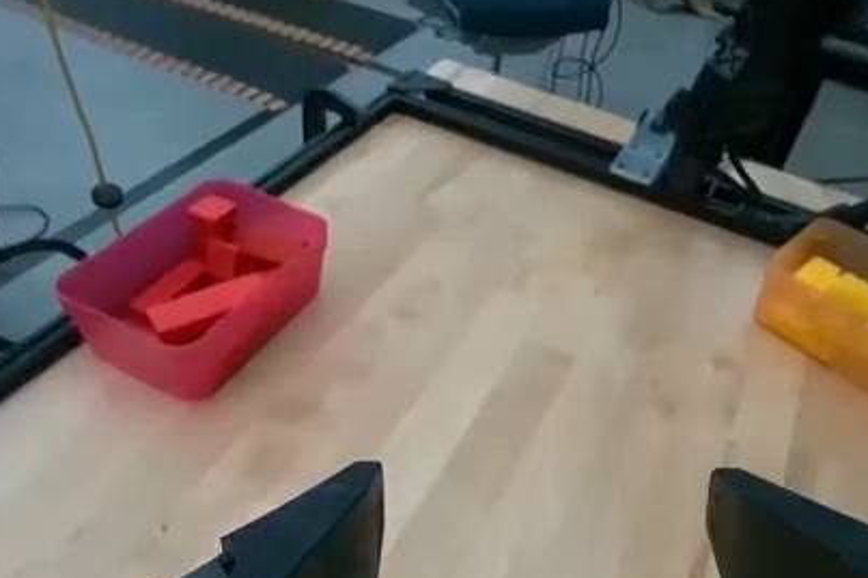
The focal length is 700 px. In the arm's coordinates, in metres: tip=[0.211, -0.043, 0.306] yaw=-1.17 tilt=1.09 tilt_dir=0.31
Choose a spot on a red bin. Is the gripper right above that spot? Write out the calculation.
Red bin: at (188, 367)
Where the gripper would land: below the picture
Gap right in the picture ≈ -0.172 m
Gap up in the picture ≈ 0.276 m
Picture right, in the arm's axes = (cos(yaw), sin(yaw)) = (cos(-1.17), sin(-1.17)) = (0.390, -0.921)
Picture up, in the arm's axes = (-sin(yaw), cos(yaw)) = (0.921, 0.390)
Move = gap right · picture right + gap up · picture up = -0.172 · (0.390, -0.921) + 0.276 · (0.921, 0.390) = (0.187, 0.266) m
Target = tip + move = (0.211, -0.043) + (0.187, 0.266) = (0.398, 0.223) m
Distance to move = √(0.187² + 0.266²) = 0.325 m
Lined up (within 0.02 m)? 0.325 ≥ 0.02, so no
